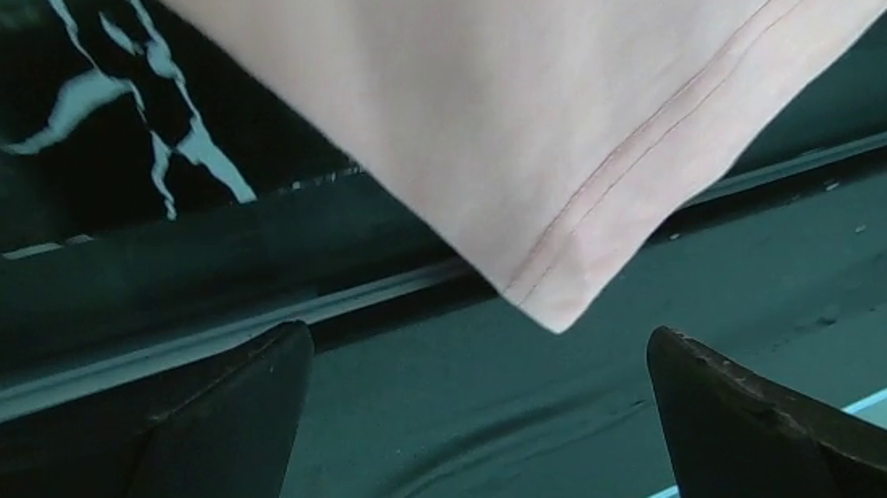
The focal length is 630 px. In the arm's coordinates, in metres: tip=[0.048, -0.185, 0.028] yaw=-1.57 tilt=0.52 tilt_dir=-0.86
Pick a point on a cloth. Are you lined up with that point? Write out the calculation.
Cloth: at (545, 53)
Going straight down, the gripper lands at: (447, 301)
Error right in the picture ~ 0.024 m
Error up in the picture ~ 0.062 m
Picture right, in the arm's axes = (cos(yaw), sin(yaw)) = (cos(-1.57), sin(-1.57)) = (0.001, -1.000)
Picture up, in the arm's axes = (-sin(yaw), cos(yaw)) = (1.000, 0.001)
Move = error right * picture right + error up * picture up = 0.024 * (0.001, -1.000) + 0.062 * (1.000, 0.001) = (0.062, -0.024) m
Goal = tip + move = (0.048, -0.185) + (0.062, -0.024) = (0.110, -0.209) m
Length of the move = sqrt(0.062**2 + (-0.024)**2) = 0.066 m
Lined up (within 0.02 m)? 0.066 >= 0.02, so no
